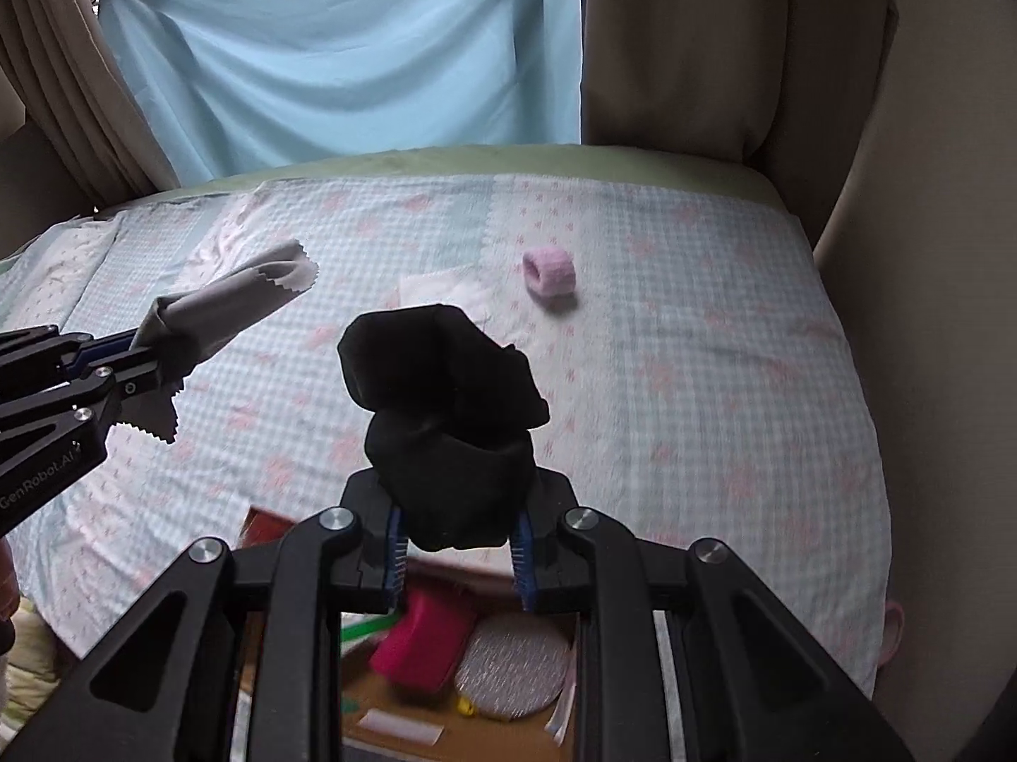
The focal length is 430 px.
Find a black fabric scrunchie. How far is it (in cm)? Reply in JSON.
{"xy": [454, 403], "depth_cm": 10.2}
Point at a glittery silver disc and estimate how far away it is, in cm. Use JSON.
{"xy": [514, 667], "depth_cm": 29.0}
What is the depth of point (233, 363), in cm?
56.7
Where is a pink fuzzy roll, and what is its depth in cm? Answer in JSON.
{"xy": [549, 267], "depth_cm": 50.9}
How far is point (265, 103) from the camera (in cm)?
96.6
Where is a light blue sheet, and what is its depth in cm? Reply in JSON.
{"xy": [404, 5], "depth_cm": 73.6}
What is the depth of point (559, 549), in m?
0.078
